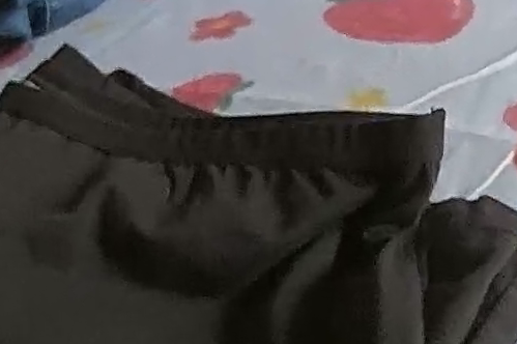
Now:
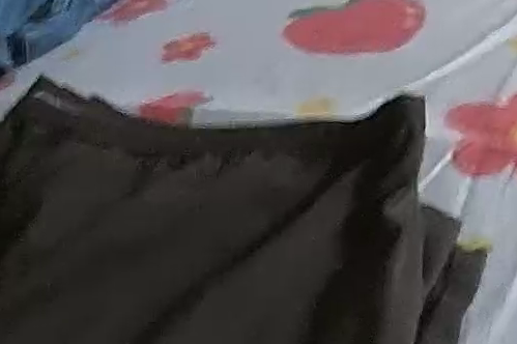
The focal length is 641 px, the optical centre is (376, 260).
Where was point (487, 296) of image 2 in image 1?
out of view
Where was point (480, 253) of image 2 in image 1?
out of view
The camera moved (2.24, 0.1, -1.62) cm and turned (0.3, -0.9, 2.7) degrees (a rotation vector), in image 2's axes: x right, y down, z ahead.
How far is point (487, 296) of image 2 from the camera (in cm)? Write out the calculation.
Match in image 1: out of view, so can't triangulate
Depth ~ 19.3 cm
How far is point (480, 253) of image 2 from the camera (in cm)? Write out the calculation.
Match in image 1: out of view, so can't triangulate
Depth ~ 20.3 cm
